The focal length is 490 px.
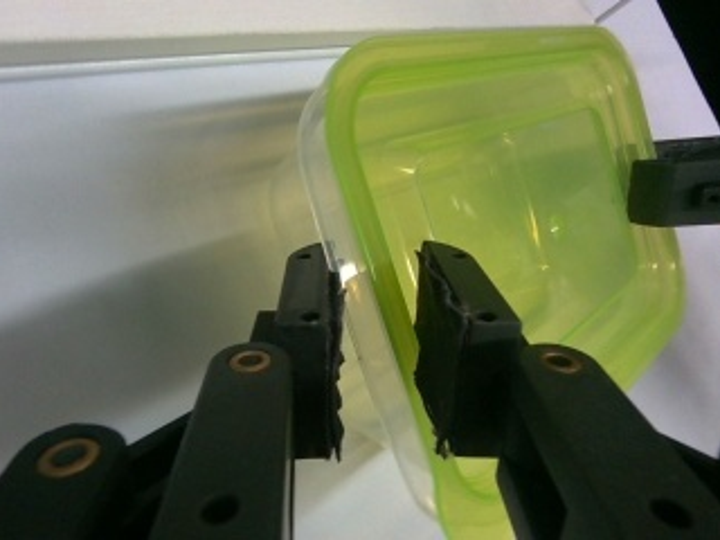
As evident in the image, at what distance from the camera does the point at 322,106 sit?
0.092 metres

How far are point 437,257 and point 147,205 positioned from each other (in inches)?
3.21

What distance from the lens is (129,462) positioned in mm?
58

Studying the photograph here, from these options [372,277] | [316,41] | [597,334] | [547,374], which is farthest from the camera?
[597,334]

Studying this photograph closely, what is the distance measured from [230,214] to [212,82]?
0.148ft

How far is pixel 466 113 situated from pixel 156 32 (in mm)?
101

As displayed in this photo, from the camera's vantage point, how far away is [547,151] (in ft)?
0.619

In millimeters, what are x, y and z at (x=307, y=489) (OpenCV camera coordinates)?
(-15, 61, 134)

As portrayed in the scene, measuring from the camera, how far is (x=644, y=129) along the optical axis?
0.634ft

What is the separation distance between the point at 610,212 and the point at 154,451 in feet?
0.627

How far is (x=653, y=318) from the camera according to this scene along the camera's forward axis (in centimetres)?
19.9

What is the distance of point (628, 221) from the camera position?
20.0 cm

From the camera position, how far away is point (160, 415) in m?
0.118

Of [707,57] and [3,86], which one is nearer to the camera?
[3,86]

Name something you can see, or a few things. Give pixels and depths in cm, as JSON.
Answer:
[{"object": "tub", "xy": [532, 190], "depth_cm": 18.7}]

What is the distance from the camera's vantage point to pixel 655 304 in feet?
0.660

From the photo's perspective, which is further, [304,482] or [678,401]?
[678,401]

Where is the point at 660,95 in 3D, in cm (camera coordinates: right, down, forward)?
(21.8, -12.7, 36.7)
